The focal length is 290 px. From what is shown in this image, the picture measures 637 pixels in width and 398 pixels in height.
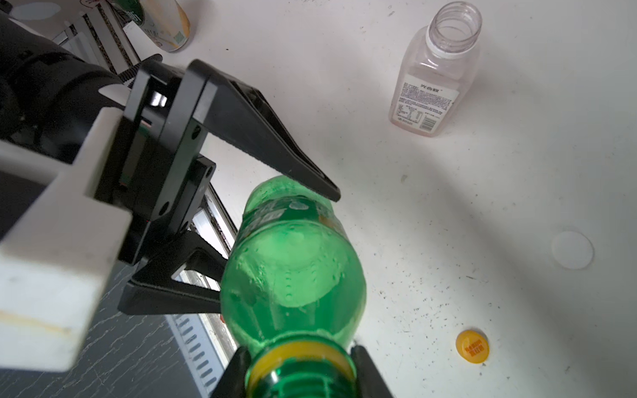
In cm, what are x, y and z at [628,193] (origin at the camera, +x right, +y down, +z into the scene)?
(34.4, -0.5, 34.1)

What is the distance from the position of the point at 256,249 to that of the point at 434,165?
0.317m

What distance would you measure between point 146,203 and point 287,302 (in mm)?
80

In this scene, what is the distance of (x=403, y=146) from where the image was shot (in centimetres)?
37.8

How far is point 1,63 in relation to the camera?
119 mm

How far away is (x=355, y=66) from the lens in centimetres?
40.5

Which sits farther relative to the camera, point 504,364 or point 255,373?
point 504,364

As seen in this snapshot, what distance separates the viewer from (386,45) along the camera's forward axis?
1.330 feet

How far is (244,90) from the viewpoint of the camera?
0.117 metres

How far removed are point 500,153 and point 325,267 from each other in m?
0.348

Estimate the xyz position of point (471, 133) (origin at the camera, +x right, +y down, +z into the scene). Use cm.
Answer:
(19.1, -7.7, 37.1)

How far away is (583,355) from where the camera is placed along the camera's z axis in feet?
1.042

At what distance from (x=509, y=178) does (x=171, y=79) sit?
0.377 meters

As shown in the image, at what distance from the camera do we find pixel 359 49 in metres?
0.409

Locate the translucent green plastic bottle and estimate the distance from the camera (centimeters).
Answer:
(293, 268), 10.1 centimeters

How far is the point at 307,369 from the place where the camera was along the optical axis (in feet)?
0.234

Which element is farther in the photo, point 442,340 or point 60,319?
point 442,340

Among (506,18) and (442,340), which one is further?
(506,18)
